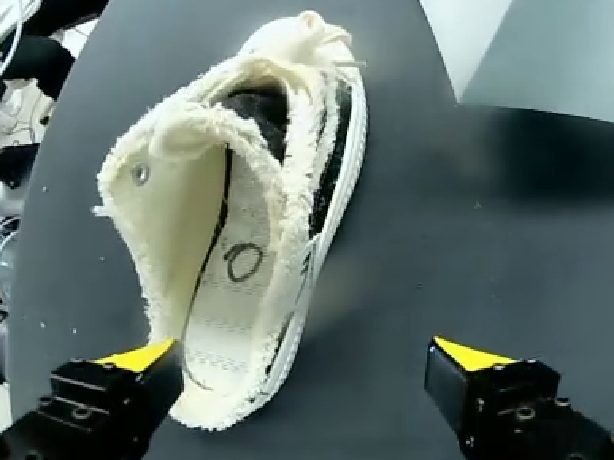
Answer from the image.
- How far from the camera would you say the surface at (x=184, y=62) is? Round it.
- 25 centimetres
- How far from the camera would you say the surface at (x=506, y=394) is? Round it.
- 6 centimetres
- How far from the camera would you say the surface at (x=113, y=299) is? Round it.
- 21 centimetres
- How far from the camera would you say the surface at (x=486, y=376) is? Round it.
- 7 centimetres
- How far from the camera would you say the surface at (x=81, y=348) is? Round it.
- 20 centimetres
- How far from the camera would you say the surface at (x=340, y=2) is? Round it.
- 26 centimetres
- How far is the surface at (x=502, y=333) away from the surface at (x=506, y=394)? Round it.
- 15 centimetres
